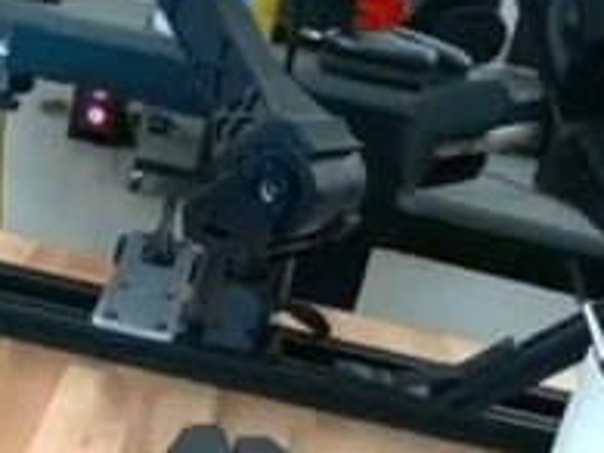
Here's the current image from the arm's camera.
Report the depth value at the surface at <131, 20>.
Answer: 907 mm.
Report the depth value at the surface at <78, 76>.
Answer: 900 mm.
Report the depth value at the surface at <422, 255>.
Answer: 927 mm.
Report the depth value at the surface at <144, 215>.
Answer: 3221 mm.
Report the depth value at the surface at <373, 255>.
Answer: 927 mm.
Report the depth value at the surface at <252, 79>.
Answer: 565 mm.
